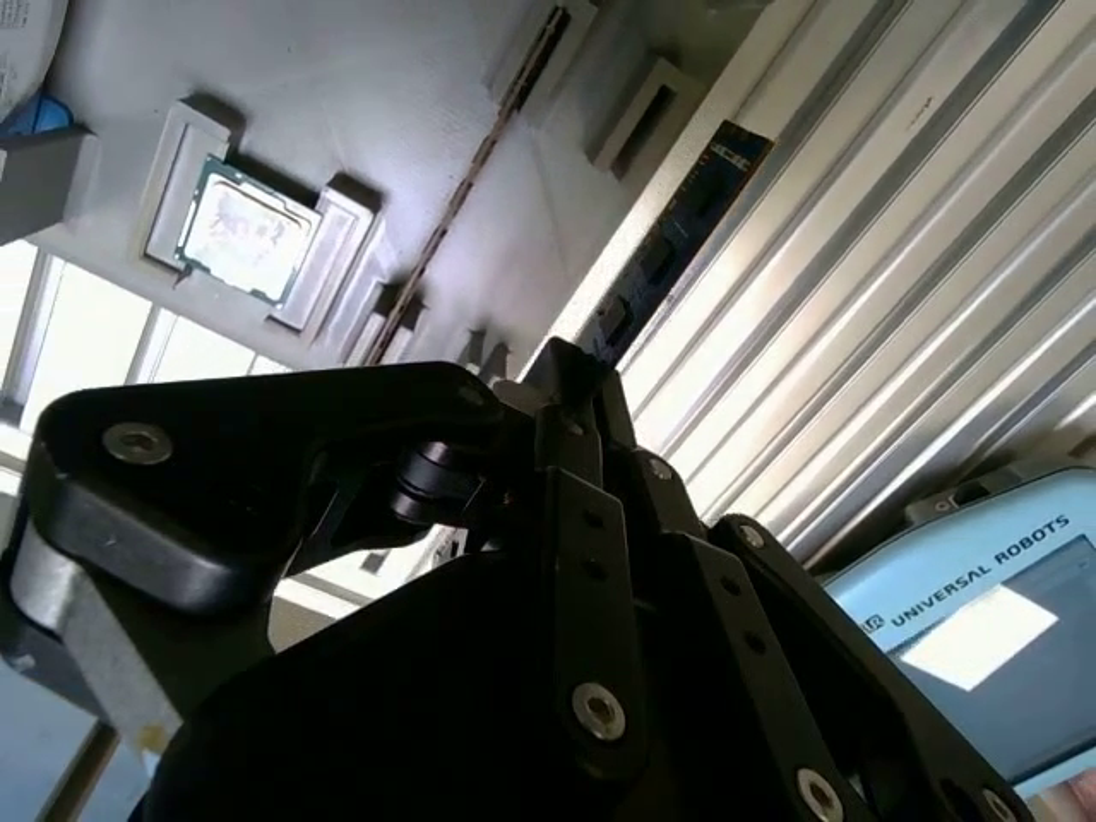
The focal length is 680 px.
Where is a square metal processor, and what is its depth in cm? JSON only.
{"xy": [245, 232], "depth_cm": 21.5}
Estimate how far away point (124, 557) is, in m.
0.066
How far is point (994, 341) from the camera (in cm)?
26.5
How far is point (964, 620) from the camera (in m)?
0.297
